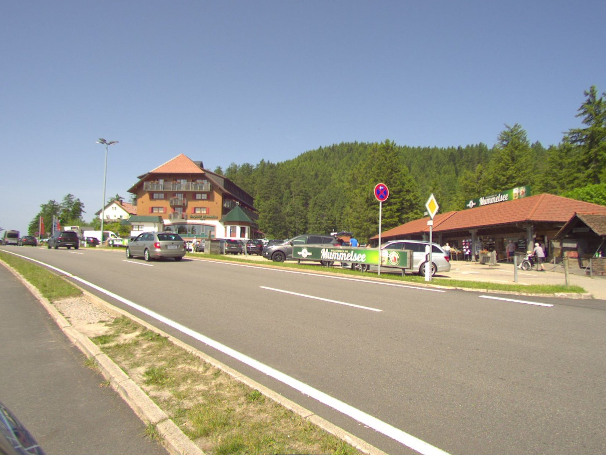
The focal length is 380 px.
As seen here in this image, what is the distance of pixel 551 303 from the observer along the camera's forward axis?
8.10 metres

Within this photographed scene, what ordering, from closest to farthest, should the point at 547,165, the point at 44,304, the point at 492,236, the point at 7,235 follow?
the point at 44,304
the point at 492,236
the point at 7,235
the point at 547,165

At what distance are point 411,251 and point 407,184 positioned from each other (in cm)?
6280

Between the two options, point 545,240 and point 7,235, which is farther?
point 7,235

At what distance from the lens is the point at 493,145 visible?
65836 mm

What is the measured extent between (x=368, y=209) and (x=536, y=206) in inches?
1584

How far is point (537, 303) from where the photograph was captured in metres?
8.12

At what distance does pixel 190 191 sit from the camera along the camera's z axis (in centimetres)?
7732

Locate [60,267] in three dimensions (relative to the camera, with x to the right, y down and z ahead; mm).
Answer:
(-9794, 1575, 15188)

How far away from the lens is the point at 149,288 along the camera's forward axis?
9844 mm

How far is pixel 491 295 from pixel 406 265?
3281 mm

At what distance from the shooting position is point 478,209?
41.1m

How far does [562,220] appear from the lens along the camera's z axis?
25.6 metres

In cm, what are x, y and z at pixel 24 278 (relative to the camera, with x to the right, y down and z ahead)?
(-813, 146, 1098)

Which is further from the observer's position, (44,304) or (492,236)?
(492,236)

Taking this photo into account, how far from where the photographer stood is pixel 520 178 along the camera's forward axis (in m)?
64.3

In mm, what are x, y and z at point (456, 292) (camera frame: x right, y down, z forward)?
(3892, 1608, 9582)

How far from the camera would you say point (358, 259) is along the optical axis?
1389 centimetres

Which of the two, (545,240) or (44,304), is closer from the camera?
(44,304)

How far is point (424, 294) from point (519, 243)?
95.9ft

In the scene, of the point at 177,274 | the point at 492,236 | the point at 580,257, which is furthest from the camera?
the point at 492,236

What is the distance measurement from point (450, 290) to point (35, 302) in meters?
9.77

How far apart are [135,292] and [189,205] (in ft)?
238
